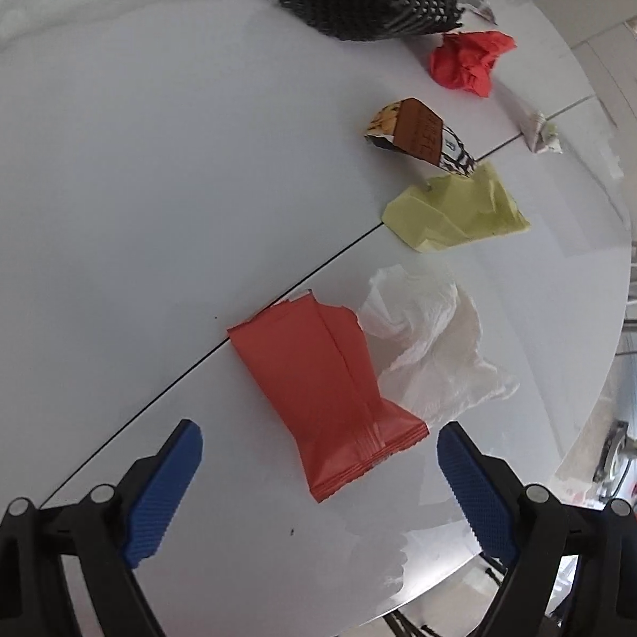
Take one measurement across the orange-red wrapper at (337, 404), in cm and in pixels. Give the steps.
Actual size ≈ 7.9 cm
Edge pixels: (279, 303), (373, 467)
Apparent size = √((373 - 279)² + (467 - 303)²) = 189 px
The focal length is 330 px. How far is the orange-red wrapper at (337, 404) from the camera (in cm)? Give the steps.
Depth = focal length × actual size / apparent size = 330 × 7.9 / 189 = 13.8 cm
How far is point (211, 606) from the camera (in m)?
0.13
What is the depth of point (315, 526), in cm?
14.8
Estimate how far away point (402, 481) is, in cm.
16.2
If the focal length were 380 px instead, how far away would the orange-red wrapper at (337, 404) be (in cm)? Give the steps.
Depth = focal length × actual size / apparent size = 380 × 7.9 / 189 = 15.9 cm
